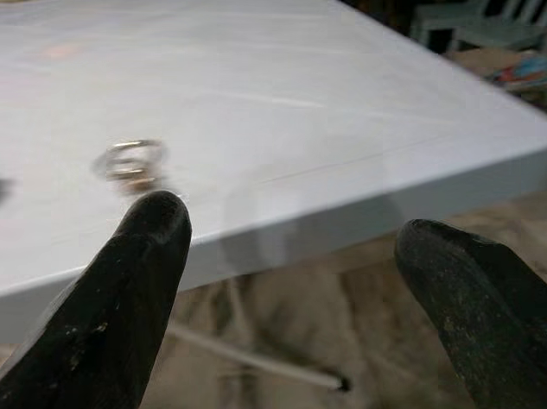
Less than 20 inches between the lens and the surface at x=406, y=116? yes
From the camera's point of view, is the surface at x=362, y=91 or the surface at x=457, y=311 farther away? surface at x=362, y=91
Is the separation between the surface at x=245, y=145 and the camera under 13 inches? yes
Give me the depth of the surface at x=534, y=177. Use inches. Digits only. 8.8
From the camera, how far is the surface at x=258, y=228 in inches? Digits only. 7.7
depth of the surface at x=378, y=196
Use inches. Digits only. 8.0
